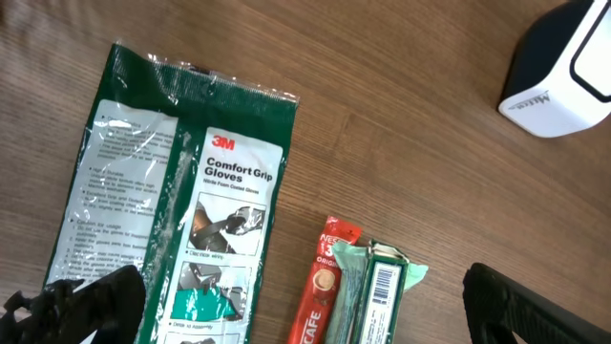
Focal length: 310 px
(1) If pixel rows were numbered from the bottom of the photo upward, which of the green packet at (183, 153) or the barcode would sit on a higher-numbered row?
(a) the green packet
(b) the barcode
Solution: a
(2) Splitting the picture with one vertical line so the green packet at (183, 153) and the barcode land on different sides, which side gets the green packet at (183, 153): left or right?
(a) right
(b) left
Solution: b
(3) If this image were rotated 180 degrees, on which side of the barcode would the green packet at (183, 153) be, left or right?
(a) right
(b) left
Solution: a
